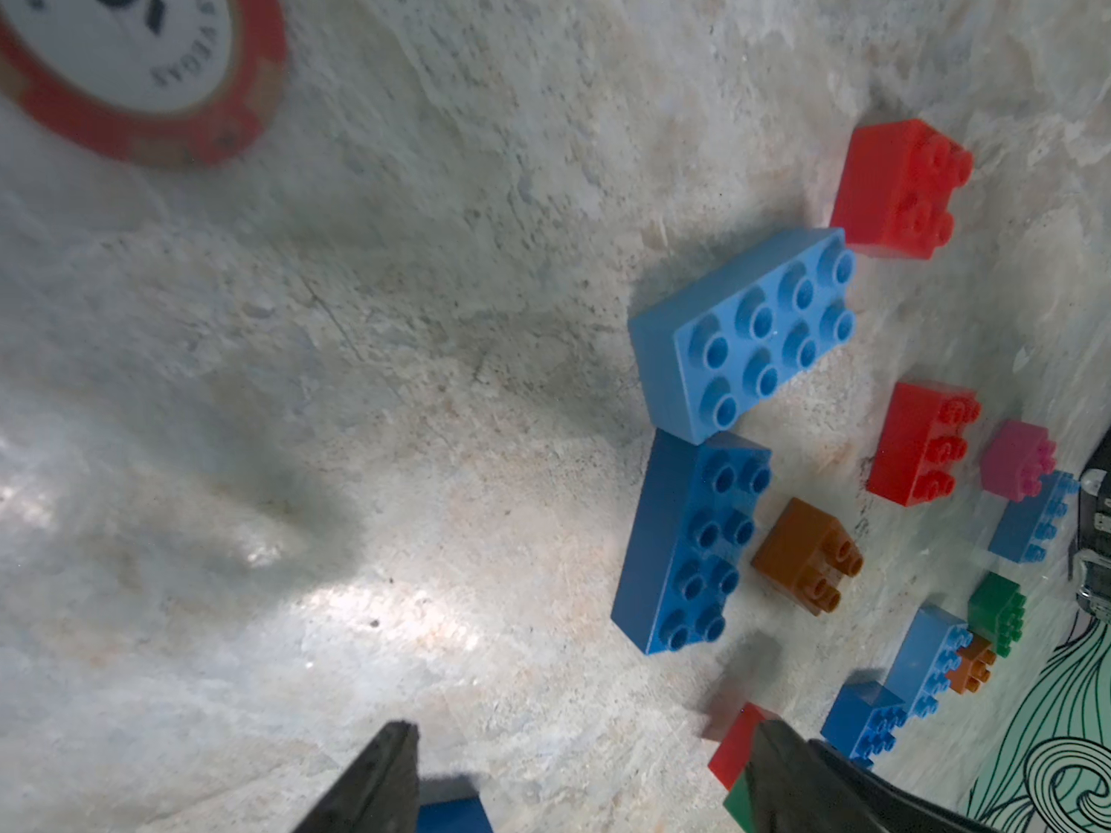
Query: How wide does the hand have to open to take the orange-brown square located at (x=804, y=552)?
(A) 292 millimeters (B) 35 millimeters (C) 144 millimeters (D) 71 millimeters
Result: B
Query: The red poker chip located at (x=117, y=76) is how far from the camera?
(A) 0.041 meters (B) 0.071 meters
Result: B
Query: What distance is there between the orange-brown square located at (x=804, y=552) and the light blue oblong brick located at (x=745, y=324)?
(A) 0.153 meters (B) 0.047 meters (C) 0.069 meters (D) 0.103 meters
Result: D
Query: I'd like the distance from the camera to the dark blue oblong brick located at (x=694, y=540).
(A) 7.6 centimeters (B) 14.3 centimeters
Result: B
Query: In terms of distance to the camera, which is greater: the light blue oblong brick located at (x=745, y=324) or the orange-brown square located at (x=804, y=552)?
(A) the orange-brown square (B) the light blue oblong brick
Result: A
